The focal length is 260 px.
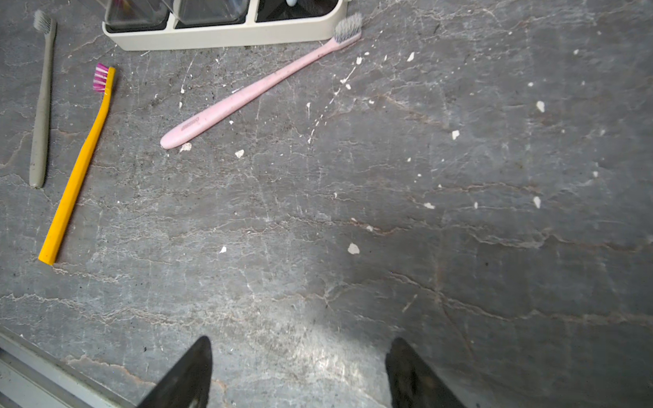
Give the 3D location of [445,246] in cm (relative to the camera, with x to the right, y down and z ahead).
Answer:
(7.4, 2.5, 17.3)

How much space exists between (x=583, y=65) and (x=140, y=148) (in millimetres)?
332

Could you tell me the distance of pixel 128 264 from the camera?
0.208m

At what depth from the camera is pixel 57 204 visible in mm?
230

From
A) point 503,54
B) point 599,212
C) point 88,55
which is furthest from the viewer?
point 88,55

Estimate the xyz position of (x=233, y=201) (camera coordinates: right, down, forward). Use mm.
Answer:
(-74, -2, 200)

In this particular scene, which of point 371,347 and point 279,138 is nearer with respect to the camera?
point 371,347

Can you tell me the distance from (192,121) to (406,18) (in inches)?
7.13

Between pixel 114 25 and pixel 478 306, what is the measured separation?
0.361 metres

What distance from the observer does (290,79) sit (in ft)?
0.678

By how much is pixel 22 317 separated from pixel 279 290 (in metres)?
0.250

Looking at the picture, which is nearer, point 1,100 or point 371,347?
point 371,347

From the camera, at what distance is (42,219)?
230mm

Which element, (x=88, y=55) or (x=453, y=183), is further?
(x=88, y=55)

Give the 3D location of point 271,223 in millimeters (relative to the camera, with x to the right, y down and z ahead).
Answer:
(-42, 13, 193)

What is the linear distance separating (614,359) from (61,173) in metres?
0.430

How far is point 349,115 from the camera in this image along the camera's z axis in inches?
7.68

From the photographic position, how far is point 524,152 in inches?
6.85

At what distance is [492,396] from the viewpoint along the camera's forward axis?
159 millimetres

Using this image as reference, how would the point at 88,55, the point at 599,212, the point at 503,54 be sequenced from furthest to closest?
1. the point at 88,55
2. the point at 503,54
3. the point at 599,212

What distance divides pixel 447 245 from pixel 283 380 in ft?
0.445

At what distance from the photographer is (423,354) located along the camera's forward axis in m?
0.091

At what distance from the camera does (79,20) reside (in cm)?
26.1
